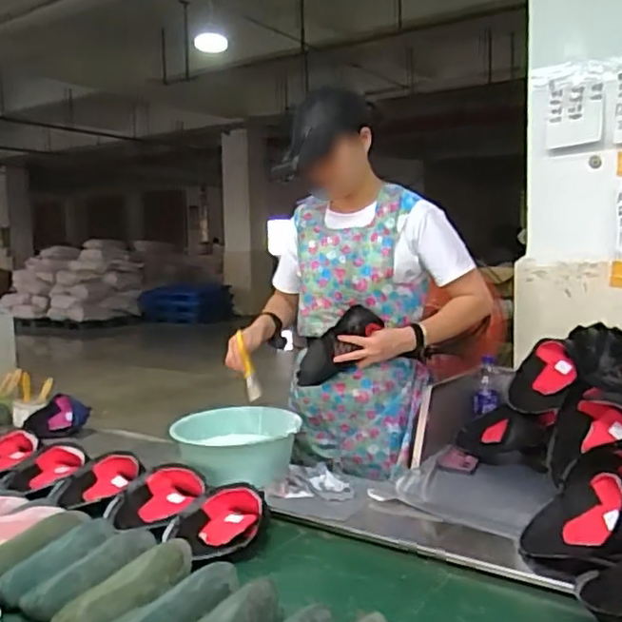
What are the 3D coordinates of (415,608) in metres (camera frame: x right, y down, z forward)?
(0.169, 0.484, 1.068)

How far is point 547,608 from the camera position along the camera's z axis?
1033mm

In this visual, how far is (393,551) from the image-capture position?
1.239 meters

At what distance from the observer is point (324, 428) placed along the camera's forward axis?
1684 millimetres

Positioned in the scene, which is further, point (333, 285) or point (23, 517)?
point (333, 285)

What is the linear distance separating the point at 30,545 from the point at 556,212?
1.500 metres

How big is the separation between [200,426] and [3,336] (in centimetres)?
98.2

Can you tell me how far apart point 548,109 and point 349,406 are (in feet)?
3.154

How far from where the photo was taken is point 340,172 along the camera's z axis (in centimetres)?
157.2

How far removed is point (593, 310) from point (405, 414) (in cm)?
56.1

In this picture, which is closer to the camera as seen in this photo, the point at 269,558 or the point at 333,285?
the point at 269,558

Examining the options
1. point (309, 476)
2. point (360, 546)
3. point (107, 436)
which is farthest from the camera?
point (107, 436)

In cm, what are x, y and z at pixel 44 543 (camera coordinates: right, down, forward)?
(-48.0, 41.9, 118.2)

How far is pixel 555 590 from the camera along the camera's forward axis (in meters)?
1.087

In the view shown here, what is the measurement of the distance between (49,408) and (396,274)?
1.240 metres

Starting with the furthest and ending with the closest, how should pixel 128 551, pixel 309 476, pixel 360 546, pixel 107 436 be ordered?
1. pixel 107 436
2. pixel 309 476
3. pixel 360 546
4. pixel 128 551

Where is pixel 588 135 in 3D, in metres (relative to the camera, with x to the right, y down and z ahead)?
(0.716, -0.453, 1.697)

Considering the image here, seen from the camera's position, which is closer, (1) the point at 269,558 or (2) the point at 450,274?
(1) the point at 269,558

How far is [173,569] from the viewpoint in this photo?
1092mm

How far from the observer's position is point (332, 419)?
5.449ft

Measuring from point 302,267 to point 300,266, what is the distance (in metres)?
0.016

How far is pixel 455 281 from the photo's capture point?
159.0 cm

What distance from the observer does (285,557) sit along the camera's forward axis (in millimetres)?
1238
